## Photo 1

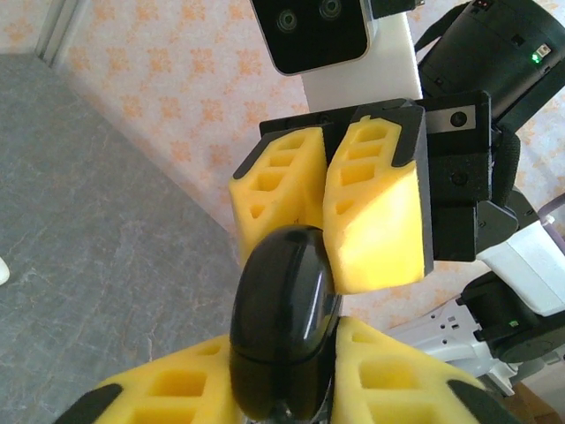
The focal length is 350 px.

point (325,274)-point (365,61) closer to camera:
Point (325,274)
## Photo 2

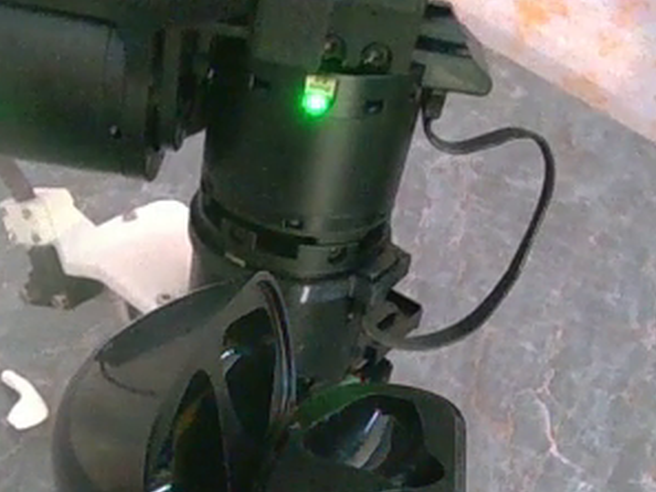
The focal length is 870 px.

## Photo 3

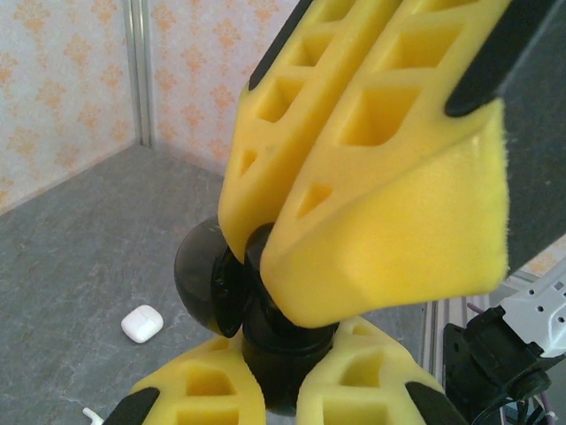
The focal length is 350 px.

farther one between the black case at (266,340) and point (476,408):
Point (476,408)
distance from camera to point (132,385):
41 centimetres
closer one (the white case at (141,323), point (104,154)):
The white case at (141,323)
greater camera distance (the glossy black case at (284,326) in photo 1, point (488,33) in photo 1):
Point (488,33) in photo 1
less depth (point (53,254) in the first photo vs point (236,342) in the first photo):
Point (236,342) in the first photo
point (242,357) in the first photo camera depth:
7 centimetres
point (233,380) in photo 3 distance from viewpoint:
6 centimetres
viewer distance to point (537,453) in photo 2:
42 centimetres
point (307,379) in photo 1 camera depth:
7 centimetres
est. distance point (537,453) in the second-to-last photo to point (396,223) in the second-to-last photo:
17 centimetres
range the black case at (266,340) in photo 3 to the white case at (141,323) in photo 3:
44 centimetres
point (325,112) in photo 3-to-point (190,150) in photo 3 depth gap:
79 centimetres
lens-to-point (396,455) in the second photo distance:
10 centimetres
